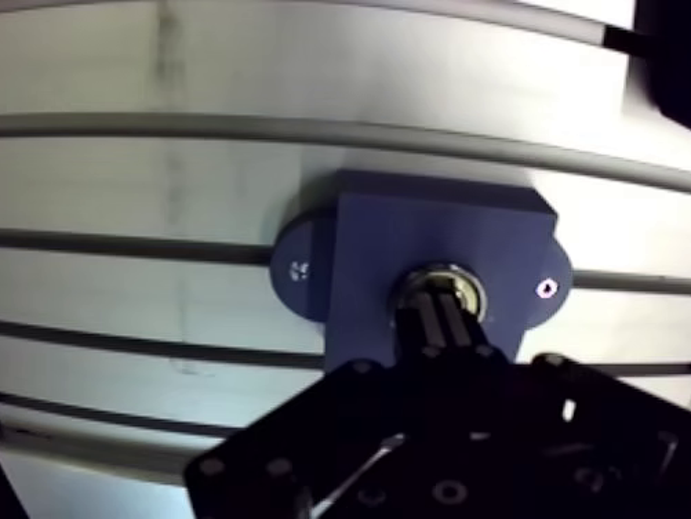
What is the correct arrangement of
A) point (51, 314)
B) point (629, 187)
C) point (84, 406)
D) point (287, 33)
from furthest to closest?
point (84, 406), point (51, 314), point (629, 187), point (287, 33)

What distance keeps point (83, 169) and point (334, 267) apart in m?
0.103

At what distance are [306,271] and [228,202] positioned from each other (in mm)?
38

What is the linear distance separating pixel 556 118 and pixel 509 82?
0.074 ft

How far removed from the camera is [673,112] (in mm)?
159

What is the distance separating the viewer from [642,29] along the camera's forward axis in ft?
0.526

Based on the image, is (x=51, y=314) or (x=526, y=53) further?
(x=51, y=314)

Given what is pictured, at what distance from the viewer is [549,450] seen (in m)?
0.091

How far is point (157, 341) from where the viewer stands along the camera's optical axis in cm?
22.8

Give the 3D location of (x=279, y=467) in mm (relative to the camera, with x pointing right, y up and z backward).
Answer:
(-13, -40, -97)

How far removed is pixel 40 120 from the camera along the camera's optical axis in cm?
17.8

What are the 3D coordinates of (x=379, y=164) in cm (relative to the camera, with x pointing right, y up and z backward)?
(1.2, 3.3, -18.5)

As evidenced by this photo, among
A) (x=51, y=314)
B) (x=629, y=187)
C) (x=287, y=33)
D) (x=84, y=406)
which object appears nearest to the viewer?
(x=287, y=33)

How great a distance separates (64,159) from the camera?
0.591 ft

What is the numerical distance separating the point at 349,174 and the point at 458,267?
49 mm

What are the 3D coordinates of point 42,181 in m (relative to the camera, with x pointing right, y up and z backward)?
(-0.120, 0.031, -0.184)

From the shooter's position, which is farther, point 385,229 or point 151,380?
point 151,380

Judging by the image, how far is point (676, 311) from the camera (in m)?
0.220

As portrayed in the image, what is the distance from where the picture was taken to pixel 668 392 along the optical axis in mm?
247

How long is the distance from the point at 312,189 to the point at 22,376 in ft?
0.594

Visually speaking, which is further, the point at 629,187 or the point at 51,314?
the point at 51,314

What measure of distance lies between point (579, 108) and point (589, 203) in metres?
0.039

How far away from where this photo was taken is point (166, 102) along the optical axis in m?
0.172
